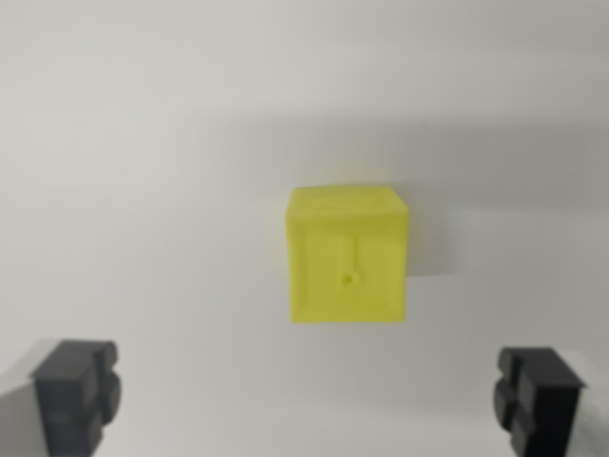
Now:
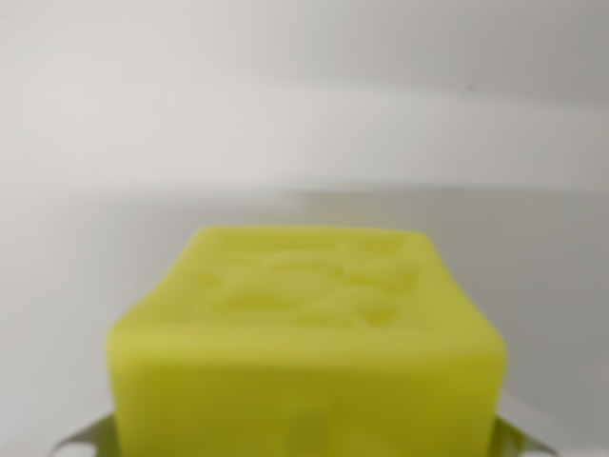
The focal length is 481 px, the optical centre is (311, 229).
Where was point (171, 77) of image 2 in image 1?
[264, 123]
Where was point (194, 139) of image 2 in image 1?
[276, 155]
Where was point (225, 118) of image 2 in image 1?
[293, 143]
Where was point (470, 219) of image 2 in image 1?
[430, 191]
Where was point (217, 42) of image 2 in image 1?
[289, 103]
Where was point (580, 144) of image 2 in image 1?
[487, 147]
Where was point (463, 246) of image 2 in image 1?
[428, 207]
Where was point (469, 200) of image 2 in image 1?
[429, 181]
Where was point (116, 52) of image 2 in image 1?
[235, 112]
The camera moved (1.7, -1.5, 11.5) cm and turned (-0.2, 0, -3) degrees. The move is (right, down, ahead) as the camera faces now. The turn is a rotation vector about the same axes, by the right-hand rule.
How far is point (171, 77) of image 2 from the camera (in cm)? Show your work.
Same point in image 1: (264, 123)
Lens distortion: small
Without the rotation = (264, 123) rotated by (0.2, 0, 3) degrees = (270, 119)
Disparity in x = 270 - 171 = 99 px
Pixels from centre = 270 - 311 = -41 px
Depth = (focal length · move right - pixels from centre · move ahead) / disparity = (481 · 1.7 - (-41) · 11.5) / 99 = (817.7 - (-471.5)) / 99 = 1289.2 / 99 = 13.0 cm
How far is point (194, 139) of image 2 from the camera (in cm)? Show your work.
Same point in image 1: (276, 155)
Lens distortion: small
Without the rotation = (276, 155) rotated by (0.2, 0, 3) degrees = (280, 152)
Disparity in x = 280 - 194 = 86 px
Pixels from centre = 280 - 311 = -31 px
Depth = (focal length · move right - pixels from centre · move ahead) / disparity = (481 · 1.7 - (-31) · 11.5) / 86 = (817.7 - (-356.5)) / 86 = 1174.2 / 86 = 13.7 cm
